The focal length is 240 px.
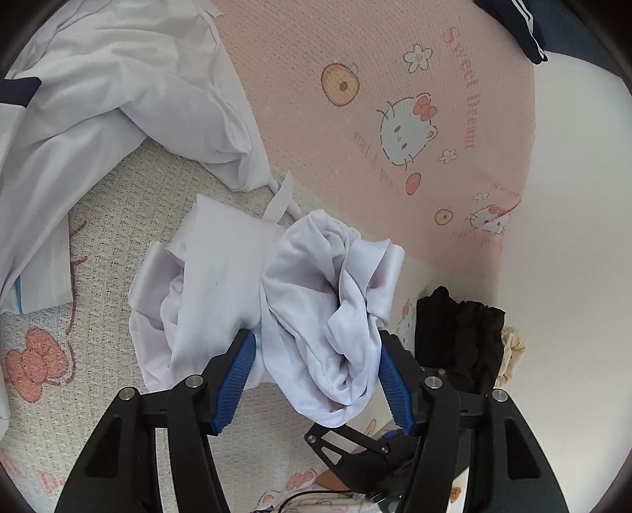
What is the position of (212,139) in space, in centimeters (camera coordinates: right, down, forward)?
(-5.8, -7.5, 11.8)

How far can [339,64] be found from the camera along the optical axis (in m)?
0.211

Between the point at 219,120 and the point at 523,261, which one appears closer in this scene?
the point at 219,120

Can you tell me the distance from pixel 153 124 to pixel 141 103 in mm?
15

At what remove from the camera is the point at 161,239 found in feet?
0.382

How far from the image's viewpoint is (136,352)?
0.098 m

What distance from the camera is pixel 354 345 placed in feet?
0.320

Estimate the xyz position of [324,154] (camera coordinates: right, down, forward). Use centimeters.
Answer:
(1.2, -12.7, 24.8)

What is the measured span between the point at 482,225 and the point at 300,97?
65.3cm

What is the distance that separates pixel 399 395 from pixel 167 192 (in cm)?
15.2

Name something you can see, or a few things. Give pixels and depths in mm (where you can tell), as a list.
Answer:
- cream bedspread (98,236)
- navy garment (521,28)
- pink cartoon-cat blanket (395,79): 249 mm
- bunched white garment (316,299)

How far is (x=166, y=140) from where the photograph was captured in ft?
0.321

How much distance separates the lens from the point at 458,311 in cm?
47.1

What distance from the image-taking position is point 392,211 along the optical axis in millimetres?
415

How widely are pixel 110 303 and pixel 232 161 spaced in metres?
0.111

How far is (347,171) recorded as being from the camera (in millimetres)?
287

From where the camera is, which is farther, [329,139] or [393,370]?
[329,139]

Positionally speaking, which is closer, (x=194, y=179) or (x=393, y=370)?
(x=393, y=370)
